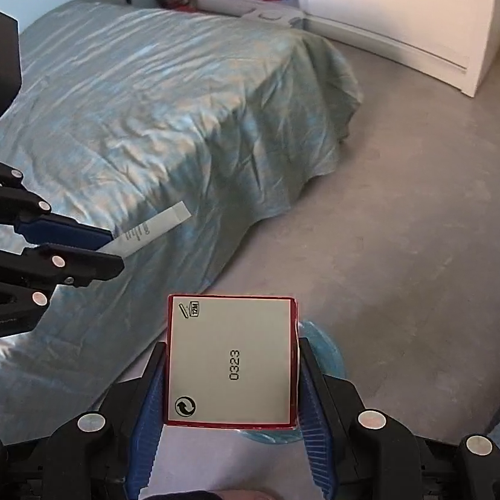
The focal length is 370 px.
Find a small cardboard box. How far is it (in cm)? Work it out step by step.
Position in the image: (233, 351)
Edges: (230, 427), (234, 296)
Apparent size = sqrt((234 - 230)^2 + (427 - 296)^2) = 131 px
Physical size ≈ 3.9 cm
Distance from the camera = focal length * physical size / apparent size = 370 * 3.9 / 131 = 11.0 cm
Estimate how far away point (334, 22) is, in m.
1.327
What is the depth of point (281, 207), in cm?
99.9
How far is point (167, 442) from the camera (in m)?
0.871
